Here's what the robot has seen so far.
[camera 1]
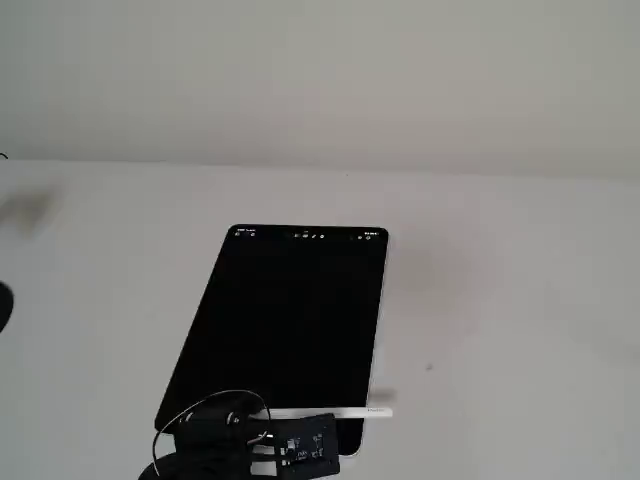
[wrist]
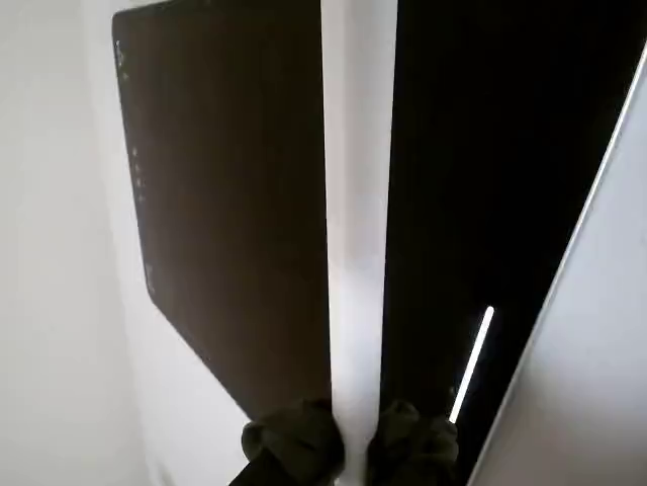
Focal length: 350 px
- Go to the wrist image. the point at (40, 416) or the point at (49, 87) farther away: The point at (40, 416).
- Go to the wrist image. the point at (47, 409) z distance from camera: 401 millimetres.
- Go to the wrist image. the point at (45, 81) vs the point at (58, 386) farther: The point at (58, 386).
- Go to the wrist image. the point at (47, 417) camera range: 404 millimetres.
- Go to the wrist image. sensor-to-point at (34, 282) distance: 354 millimetres.
